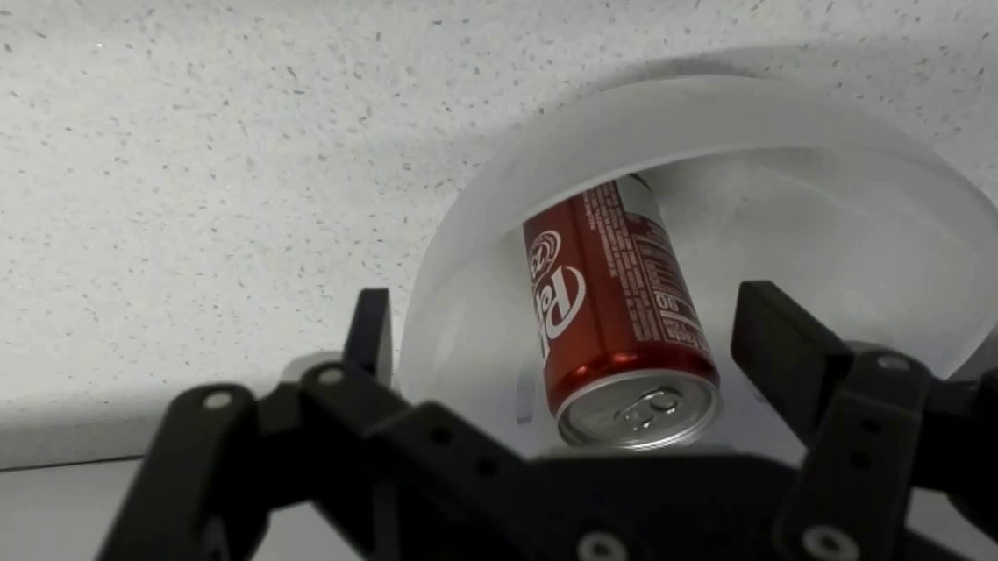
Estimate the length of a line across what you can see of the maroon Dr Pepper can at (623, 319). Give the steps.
Real span ≈ 5.4 cm
Edge pixels: (542, 349), (689, 296)
Span in the image = √((689 − 542)² + (349 − 296)²) = 156 px
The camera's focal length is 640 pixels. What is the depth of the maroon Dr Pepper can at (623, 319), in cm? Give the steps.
Depth = focal length × real span / span in the image = 640 × 5.4 / 156 = 22.2 cm
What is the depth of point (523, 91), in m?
0.245
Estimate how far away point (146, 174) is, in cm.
26.9
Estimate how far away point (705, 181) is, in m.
0.280
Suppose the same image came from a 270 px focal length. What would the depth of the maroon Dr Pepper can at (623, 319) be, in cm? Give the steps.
Depth = focal length × real span / span in the image = 270 × 5.4 / 156 = 9.3 cm
